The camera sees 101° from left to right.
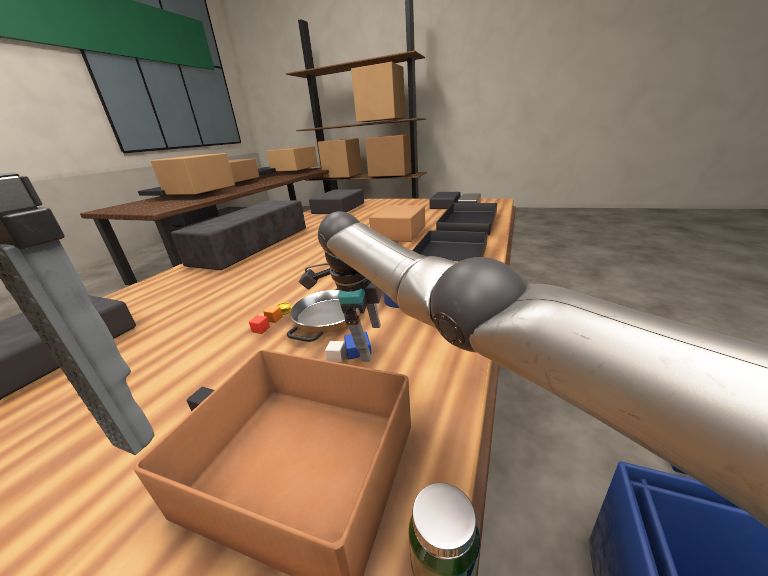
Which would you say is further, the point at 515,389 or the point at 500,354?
the point at 515,389

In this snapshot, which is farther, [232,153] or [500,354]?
[232,153]

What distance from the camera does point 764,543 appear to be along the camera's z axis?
734mm

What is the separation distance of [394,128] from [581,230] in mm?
3074

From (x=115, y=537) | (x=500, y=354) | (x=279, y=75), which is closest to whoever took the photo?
(x=500, y=354)

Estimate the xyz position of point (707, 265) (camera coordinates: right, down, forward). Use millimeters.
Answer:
(2650, -184, 2602)

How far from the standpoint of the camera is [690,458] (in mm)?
158

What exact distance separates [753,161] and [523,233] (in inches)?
109.28

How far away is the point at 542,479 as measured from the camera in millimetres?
1167

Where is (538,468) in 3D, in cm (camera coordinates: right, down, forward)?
(58.6, 68.5, 120.5)

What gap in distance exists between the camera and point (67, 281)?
0.115 metres

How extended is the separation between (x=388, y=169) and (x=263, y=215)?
3376 millimetres

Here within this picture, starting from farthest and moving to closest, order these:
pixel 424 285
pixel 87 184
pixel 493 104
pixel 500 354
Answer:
pixel 493 104
pixel 87 184
pixel 424 285
pixel 500 354

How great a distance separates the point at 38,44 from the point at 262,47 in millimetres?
2836

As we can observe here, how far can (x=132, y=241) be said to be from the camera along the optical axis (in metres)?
4.180

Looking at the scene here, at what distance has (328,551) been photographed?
27.0 cm

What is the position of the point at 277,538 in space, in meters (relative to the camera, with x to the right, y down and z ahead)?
(-0.099, 0.233, 0.295)

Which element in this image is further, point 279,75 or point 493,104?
point 279,75

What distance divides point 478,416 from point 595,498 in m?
0.987

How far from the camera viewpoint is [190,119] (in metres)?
4.743

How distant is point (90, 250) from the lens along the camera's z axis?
12.374 feet

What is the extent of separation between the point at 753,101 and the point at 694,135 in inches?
20.42

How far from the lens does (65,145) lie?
3.496 metres
